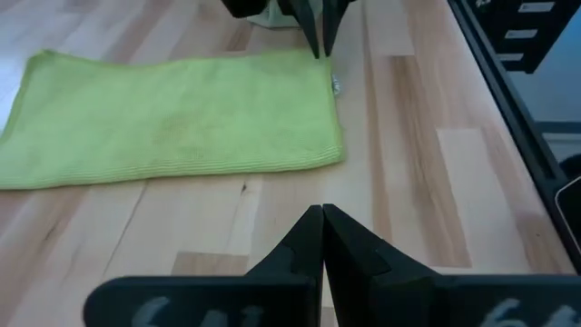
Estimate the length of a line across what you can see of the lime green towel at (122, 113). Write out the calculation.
True span ≈ 31.4 cm
Edges: (8, 121), (333, 99)
Apparent span = √((333 − 8)² + (121 − 99)²) = 326 px
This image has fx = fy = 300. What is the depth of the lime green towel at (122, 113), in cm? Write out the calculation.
Depth = focal length × true span / apparent span = 300 × 31.4 / 326 = 28.9 cm
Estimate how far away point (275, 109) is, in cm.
26.8
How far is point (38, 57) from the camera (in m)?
0.346
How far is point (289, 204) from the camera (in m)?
0.206
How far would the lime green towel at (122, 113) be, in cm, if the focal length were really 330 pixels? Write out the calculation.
Depth = focal length × true span / apparent span = 330 × 31.4 / 326 = 31.8 cm
